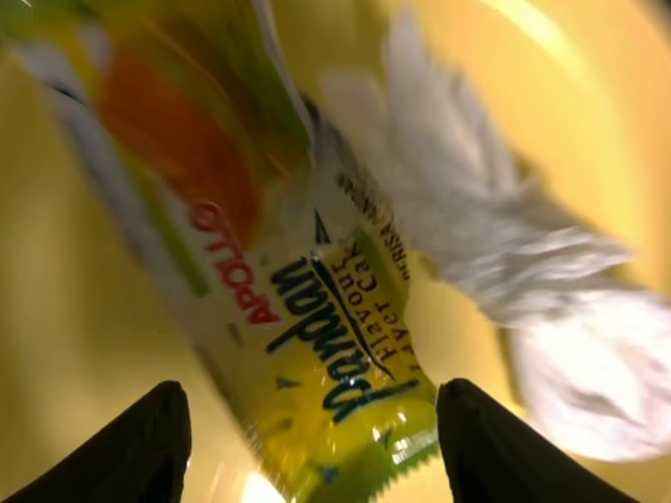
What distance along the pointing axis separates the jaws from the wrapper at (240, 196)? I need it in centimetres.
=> Looking down the gripper's axis, the fingertips are behind the wrapper at (240, 196) by 3.1 cm.
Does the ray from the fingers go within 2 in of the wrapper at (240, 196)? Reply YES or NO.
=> YES
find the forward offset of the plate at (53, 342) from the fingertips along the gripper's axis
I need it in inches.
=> The approach depth from the fingertips to the plate at (53, 342) is about 0.7 in.
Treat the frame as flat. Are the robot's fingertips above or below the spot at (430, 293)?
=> The robot's fingertips appear below the spot at (430, 293) in the frame.
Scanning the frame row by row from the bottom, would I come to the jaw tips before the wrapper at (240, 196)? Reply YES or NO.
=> YES.
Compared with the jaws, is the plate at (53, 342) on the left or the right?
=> Measured against the claw, the plate at (53, 342) lies left.
